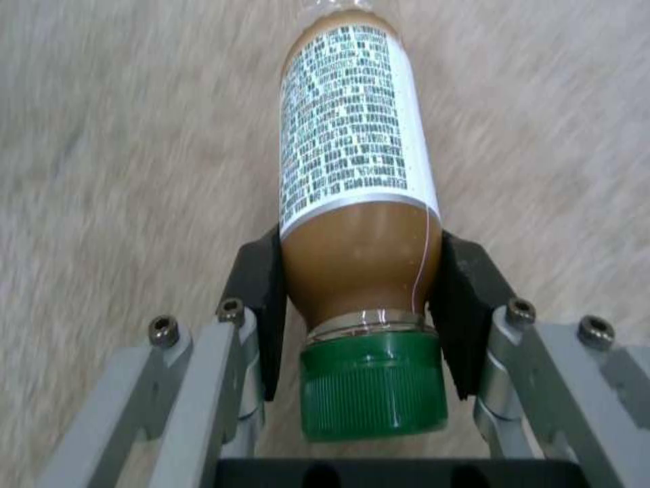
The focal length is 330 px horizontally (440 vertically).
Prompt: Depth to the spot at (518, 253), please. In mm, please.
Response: 147

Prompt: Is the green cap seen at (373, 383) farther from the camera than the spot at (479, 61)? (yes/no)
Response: No.

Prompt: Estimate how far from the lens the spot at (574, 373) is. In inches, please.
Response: 2.5

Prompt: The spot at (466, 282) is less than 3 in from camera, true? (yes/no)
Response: No.

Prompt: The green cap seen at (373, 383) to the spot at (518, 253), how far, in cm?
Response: 9.8

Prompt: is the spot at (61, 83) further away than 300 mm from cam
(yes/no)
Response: No.

